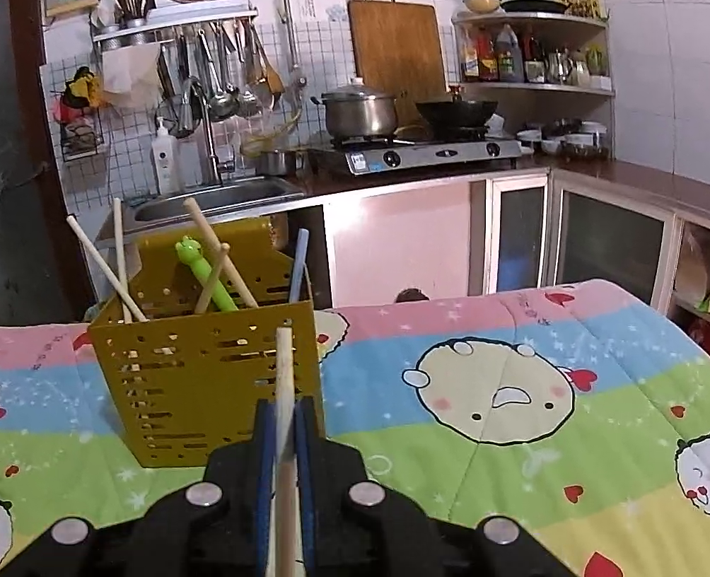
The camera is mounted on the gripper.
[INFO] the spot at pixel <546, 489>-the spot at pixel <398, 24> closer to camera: the spot at pixel <546, 489>
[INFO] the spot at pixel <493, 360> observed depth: 392 mm
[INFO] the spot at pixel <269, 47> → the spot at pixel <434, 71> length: 747 mm
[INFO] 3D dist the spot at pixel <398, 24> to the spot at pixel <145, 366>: 1835 mm
